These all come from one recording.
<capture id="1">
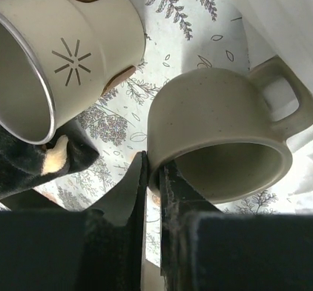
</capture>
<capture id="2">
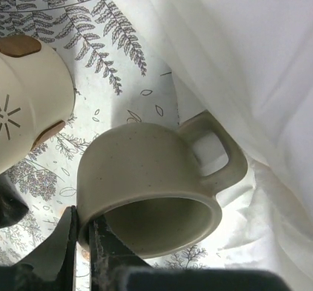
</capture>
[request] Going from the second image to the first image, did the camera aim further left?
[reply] yes
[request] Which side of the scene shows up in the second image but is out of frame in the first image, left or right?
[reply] right
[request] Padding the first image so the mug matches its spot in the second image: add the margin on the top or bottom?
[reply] top
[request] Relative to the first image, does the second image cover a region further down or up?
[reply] up
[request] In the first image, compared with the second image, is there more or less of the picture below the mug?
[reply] more
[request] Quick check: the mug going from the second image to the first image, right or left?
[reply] right
